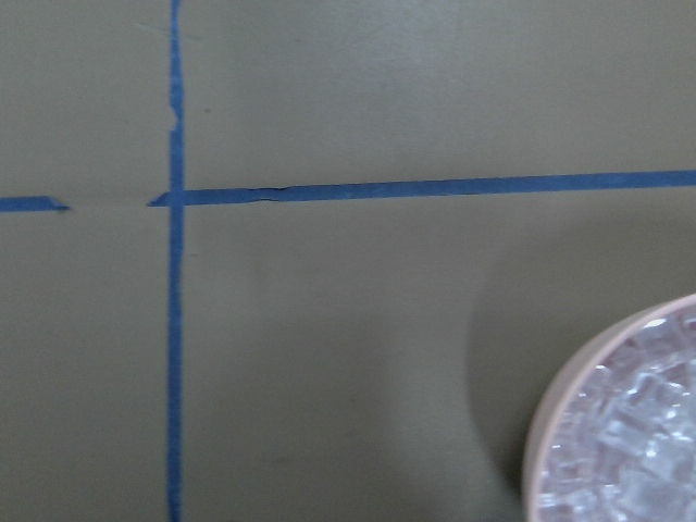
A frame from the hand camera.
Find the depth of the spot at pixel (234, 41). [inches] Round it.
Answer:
13
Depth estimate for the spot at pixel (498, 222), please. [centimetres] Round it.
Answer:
32
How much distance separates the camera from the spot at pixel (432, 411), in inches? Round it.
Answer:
13
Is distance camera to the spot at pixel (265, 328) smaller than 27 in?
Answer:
Yes.
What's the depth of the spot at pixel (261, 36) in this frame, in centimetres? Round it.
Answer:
33
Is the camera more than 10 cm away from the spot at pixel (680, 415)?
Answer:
Yes.
